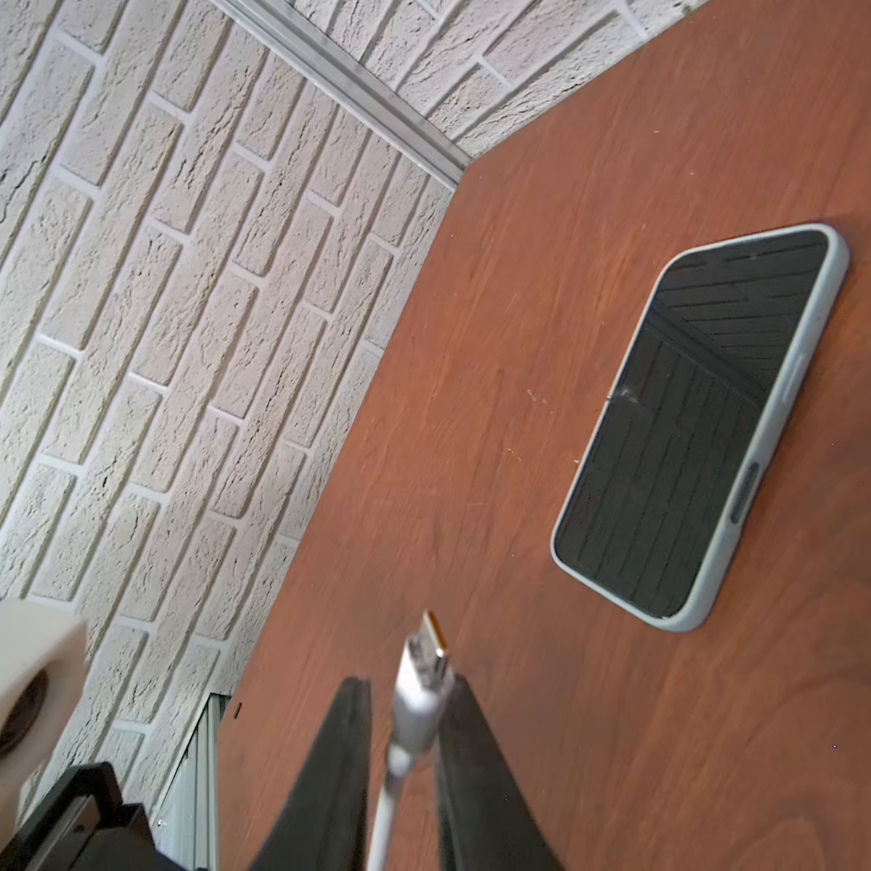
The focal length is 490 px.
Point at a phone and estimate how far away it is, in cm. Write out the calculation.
Location: (645, 536)
Opposite edges: (617, 604), (767, 231)
Span in pixels = √((767 − 617)² + (604 − 231)²) = 402 px
Real span ≈ 15.4 cm
Depth = focal length × real span / span in pixels = 490 × 15.4 / 402 = 18.8 cm
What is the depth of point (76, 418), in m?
0.537
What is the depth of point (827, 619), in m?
0.141
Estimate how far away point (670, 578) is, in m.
0.177
